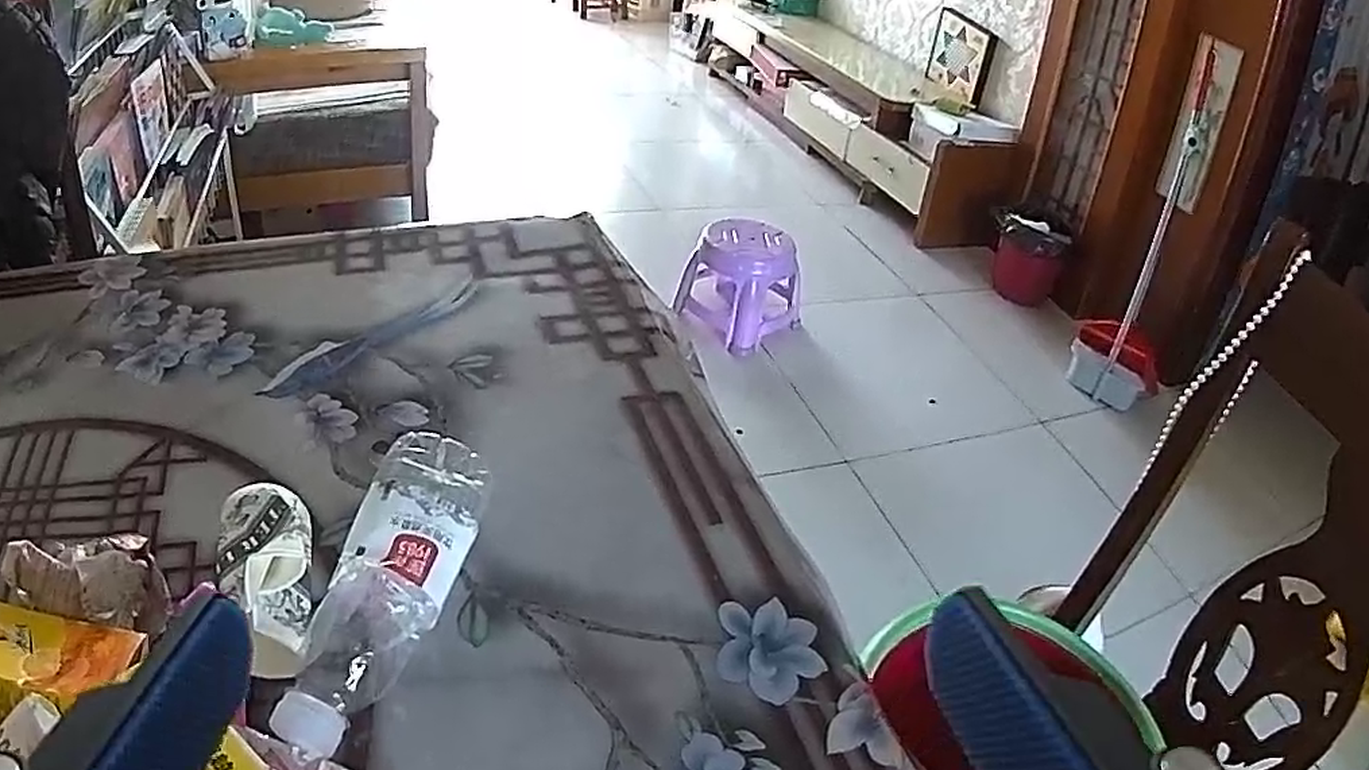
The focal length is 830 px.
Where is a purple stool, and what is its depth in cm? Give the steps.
Location: (747, 259)
Edges: (718, 334), (776, 228)
Size in the image = sqrt((776 - 718)^2 + (334 - 228)^2) = 121 px
Physical size: about 28.9 cm
Distance = focal length * physical size / size in the image = 830 * 28.9 / 121 = 198.2 cm
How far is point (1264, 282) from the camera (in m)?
0.441
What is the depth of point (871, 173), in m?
2.680
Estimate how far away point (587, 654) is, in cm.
39.0
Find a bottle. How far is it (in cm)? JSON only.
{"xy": [410, 540], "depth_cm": 37.4}
